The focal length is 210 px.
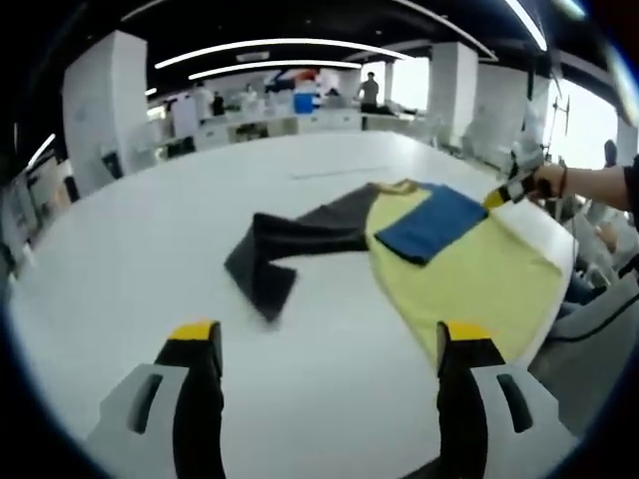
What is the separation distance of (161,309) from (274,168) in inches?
19.22

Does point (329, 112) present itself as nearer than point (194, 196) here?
No

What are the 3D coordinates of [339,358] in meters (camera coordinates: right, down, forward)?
(0.012, 0.115, 0.175)

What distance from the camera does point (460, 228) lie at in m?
0.339

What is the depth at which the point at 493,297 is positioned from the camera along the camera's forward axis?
21.6 centimetres

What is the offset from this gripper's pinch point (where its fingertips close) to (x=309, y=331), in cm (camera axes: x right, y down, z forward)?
(-1.6, 4.6, 7.5)

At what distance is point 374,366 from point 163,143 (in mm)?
2598

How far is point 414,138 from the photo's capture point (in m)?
2.351

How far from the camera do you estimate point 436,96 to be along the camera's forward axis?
341.9 centimetres

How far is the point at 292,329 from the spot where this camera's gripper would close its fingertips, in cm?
9.5

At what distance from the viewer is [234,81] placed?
184.20 inches

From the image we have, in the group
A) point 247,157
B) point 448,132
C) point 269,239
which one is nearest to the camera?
point 269,239

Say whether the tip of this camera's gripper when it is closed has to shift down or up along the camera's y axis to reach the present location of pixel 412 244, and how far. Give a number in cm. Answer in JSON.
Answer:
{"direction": "up", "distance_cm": 3.7}

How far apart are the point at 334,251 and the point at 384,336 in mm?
140

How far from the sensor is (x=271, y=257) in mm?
283

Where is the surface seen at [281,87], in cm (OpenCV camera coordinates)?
(-133.1, -426.5, 491.5)

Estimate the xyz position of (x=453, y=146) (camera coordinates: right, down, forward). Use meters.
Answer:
(2.217, -1.574, 3.012)

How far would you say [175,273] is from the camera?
251 millimetres

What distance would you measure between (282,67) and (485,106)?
18.556 feet

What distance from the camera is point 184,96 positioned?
3.217m

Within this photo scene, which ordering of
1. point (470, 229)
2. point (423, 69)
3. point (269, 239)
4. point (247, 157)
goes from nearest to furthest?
point (269, 239)
point (470, 229)
point (247, 157)
point (423, 69)

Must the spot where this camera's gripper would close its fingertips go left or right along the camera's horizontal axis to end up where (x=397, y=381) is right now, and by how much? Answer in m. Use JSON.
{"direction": "right", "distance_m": 0.067}

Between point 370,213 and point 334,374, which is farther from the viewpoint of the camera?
point 370,213

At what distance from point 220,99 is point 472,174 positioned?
6452 mm

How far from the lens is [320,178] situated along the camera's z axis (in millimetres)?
516

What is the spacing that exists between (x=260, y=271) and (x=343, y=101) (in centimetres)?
468.6

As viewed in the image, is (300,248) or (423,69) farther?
(423,69)
